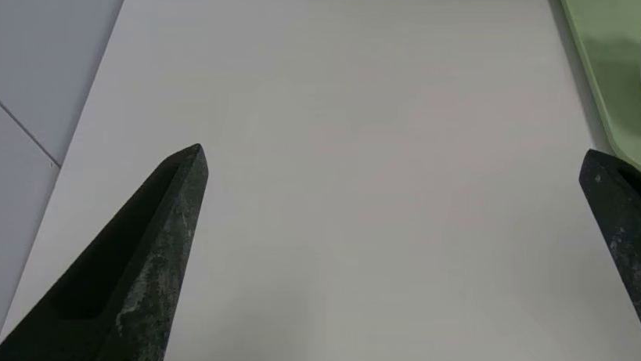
- Seen from the camera, which is farther off, point (148, 248) or point (588, 58)?
- point (588, 58)
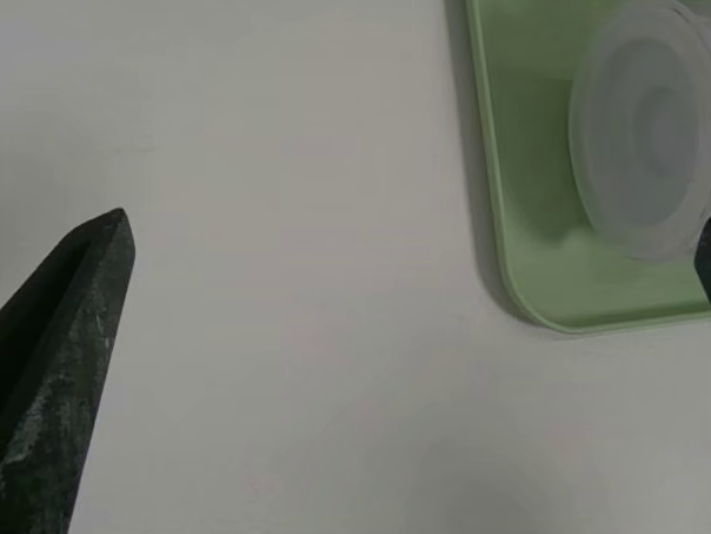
- Seen from the camera, which is farther off, point (646, 361) or point (5, 66)?
- point (646, 361)
